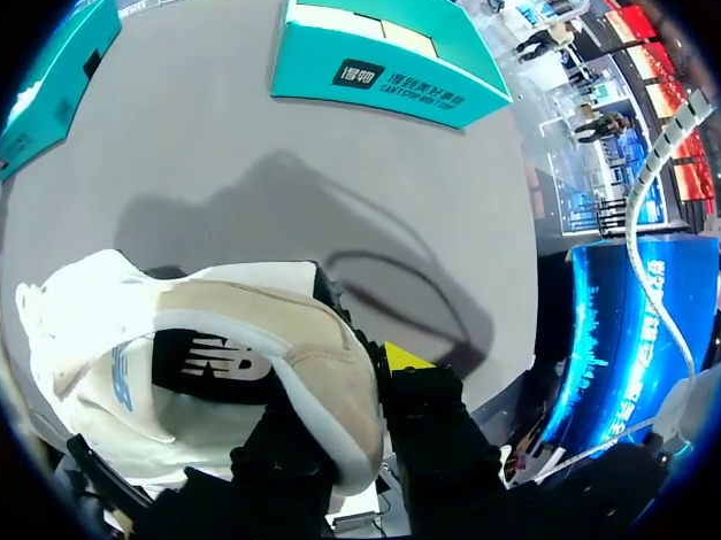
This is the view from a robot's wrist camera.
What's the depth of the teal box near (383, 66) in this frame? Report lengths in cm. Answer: 22.3 centimeters
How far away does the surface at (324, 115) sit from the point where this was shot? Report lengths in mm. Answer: 299 millimeters
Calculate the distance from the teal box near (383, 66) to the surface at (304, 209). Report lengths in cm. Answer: 21.4 centimeters
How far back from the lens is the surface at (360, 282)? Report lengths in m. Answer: 0.327 meters
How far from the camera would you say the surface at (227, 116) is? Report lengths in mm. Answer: 244 millimeters
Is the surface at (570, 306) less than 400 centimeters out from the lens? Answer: Yes
